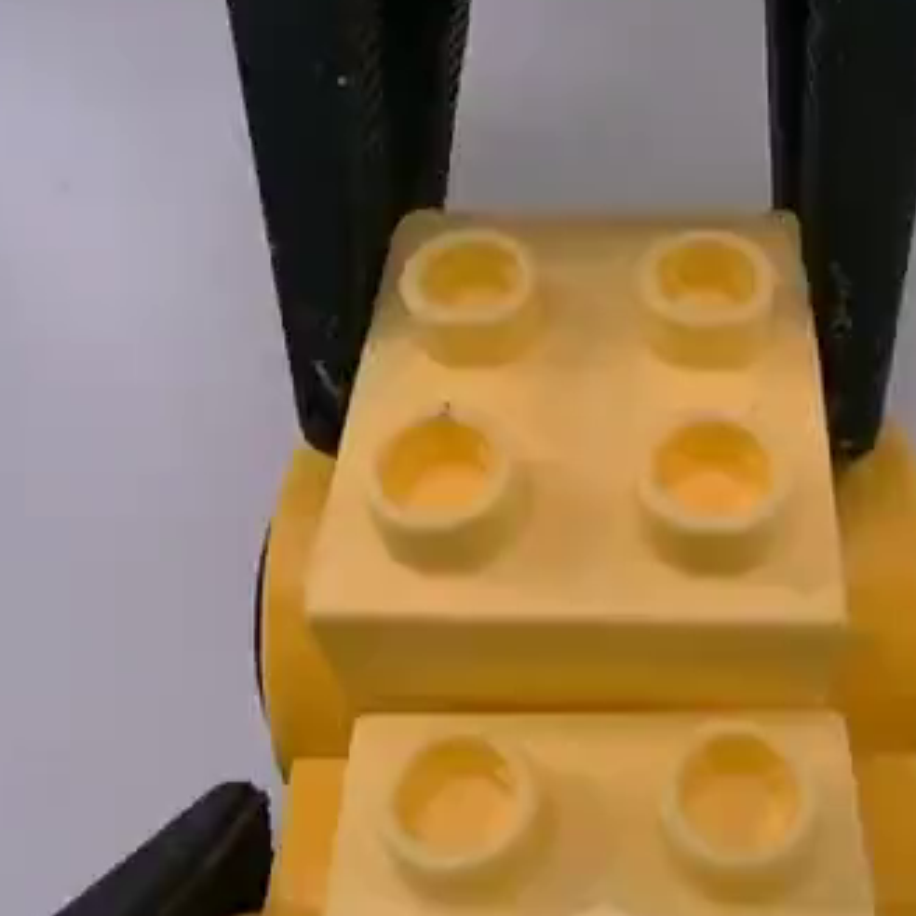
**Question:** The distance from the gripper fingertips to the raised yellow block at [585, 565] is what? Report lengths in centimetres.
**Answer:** 3.7

